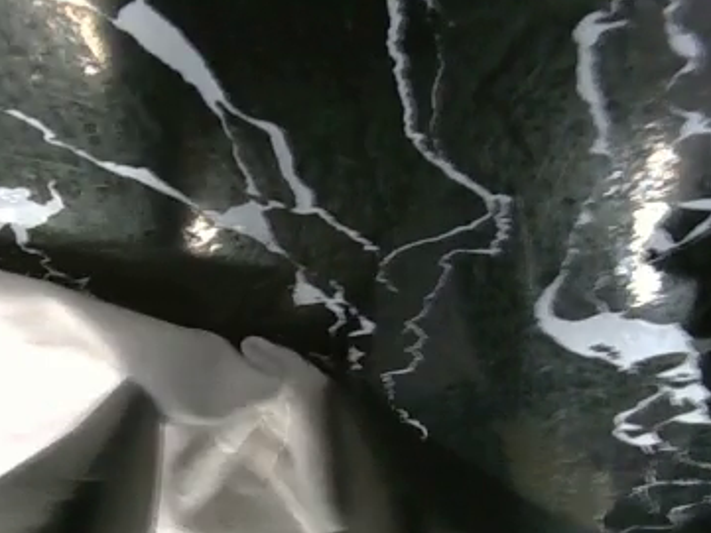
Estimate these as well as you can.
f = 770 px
the spot at pixel <654, 260> distance from the spot at pixel <148, 441> (cm) ... 8.2
camera range to the spot at pixel <654, 260> (cm) ... 12.4
foreground pick, the spot at pixel <513, 6> vs the spot at pixel <148, 441> ... spot at pixel <513, 6>
depth reading for the spot at pixel <8, 54> (cm) ... 8.8
the spot at pixel <513, 6> ↔ the spot at pixel <442, 480> distance (cm) ... 5.4
lens-to-spot at pixel <123, 109> distance (cm) ... 9.5
the spot at pixel <46, 152> depth (cm) ... 10.0
distance from camera to the spot at pixel <442, 480> (cm) ... 9.1
